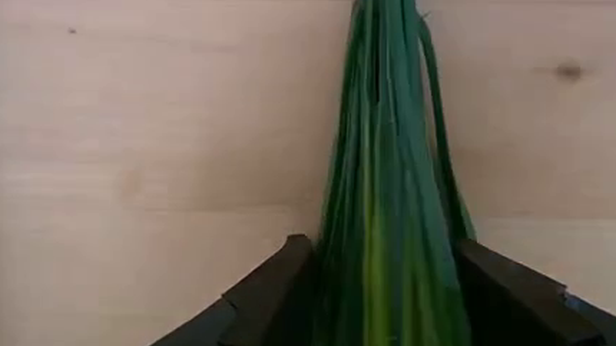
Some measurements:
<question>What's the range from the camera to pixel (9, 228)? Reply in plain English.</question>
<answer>Pixel (9, 228) is at a depth of 113 millimetres.</answer>
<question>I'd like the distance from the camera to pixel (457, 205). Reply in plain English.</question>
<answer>Pixel (457, 205) appears at a camera distance of 103 millimetres.</answer>
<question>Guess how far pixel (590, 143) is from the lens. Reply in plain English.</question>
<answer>Measured from the camera, pixel (590, 143) is 101 millimetres away.</answer>
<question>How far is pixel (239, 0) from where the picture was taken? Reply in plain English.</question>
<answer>Pixel (239, 0) sits 100 millimetres from the camera.</answer>
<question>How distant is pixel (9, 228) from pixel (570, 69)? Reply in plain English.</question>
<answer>The segment joining pixel (570, 69) and pixel (9, 228) has a length of 134 millimetres.</answer>
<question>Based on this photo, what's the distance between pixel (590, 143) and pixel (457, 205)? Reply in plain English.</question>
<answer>The distance separating pixel (590, 143) and pixel (457, 205) is roughly 33 millimetres.</answer>
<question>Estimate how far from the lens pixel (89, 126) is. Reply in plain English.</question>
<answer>The estimated depth of pixel (89, 126) from the camera is 107 millimetres.</answer>
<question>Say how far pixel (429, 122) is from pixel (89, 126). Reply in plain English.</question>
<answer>distance from pixel (429, 122) to pixel (89, 126) is roughly 76 millimetres</answer>
